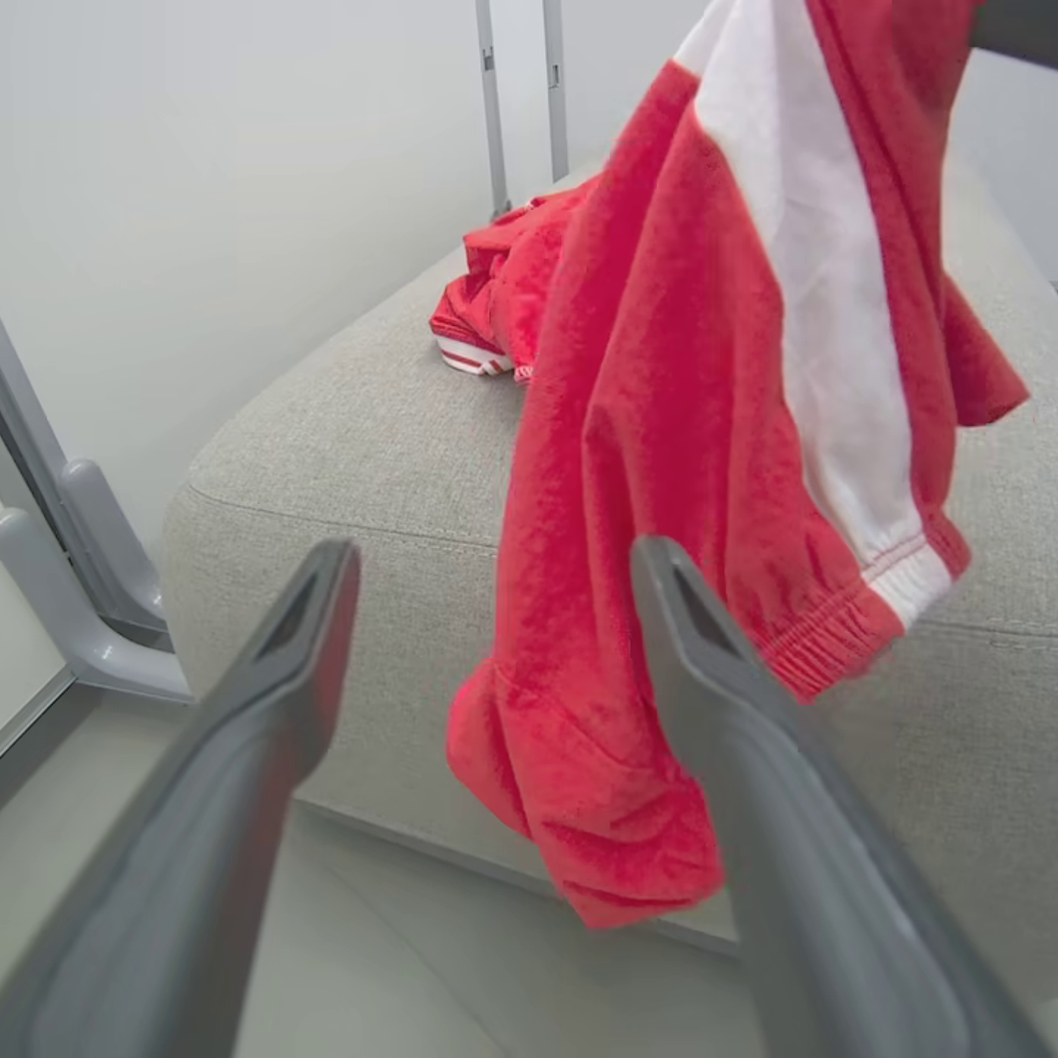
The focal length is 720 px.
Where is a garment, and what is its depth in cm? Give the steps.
Pixel: (773, 362)
Edge pixels: (527, 404), (944, 501)
Apparent size = sqrt((944 - 527)**2 + (501 - 404)**2) = 428 px
True size ~ 10.4 cm
Distance from the camera = focal length * true size / apparent size = 720 * 10.4 / 428 = 17.5 cm
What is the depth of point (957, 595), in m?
0.27
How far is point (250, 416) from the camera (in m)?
0.46
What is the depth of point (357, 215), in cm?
100.8
